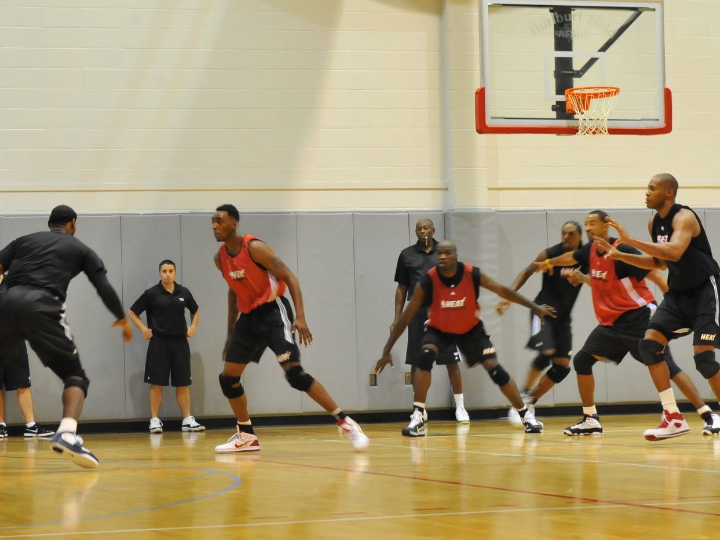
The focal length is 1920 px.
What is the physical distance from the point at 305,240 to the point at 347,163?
1261 mm

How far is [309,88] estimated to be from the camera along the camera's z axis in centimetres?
2479

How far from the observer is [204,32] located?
2431 centimetres

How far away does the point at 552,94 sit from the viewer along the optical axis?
72.7 ft

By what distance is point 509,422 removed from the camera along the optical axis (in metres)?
22.7

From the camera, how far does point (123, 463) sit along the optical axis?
562 inches

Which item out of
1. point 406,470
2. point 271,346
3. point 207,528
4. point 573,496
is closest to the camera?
point 207,528

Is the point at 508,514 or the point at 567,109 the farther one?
the point at 567,109

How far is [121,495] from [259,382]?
13768mm

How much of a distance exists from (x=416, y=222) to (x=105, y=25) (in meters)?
4.74

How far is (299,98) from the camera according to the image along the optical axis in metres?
24.7

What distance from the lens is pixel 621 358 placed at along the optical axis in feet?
57.9

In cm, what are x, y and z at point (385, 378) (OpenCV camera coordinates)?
(33, 140, 2472)

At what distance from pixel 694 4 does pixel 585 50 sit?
4651 mm

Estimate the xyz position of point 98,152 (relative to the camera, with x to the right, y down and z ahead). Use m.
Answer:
(-3.23, -1.46, 23.69)

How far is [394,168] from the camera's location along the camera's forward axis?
2524 centimetres

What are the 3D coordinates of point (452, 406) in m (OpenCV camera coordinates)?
(1.20, 1.77, 24.85)

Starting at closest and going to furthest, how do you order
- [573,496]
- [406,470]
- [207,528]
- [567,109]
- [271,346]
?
[207,528] → [573,496] → [406,470] → [271,346] → [567,109]

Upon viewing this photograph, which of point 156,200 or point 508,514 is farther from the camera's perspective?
point 156,200

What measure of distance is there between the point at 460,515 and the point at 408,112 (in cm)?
1725

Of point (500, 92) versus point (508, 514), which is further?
point (500, 92)

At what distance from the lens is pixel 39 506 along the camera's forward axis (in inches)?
374

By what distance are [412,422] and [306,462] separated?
500 centimetres
